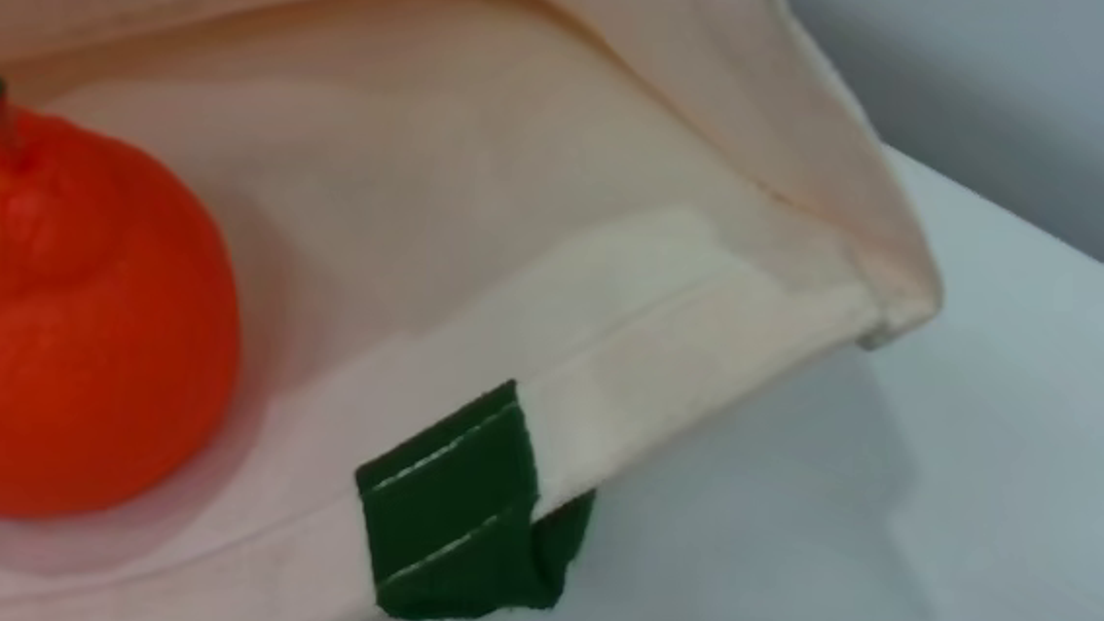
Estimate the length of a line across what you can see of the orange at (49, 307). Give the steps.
Actual size: about 8.6 cm
Edges: (49, 117), (49, 516)
Size in pixels = 516 - 117 = 399 px
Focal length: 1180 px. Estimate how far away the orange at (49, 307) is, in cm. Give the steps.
Distance = focal length * actual size / size in pixels = 1180 * 8.6 / 399 = 25.4 cm
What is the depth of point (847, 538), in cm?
28.7
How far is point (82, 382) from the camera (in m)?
0.246
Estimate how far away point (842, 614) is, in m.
0.276
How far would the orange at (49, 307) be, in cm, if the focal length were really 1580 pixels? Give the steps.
Distance = focal length * actual size / size in pixels = 1580 * 8.6 / 399 = 34.1 cm
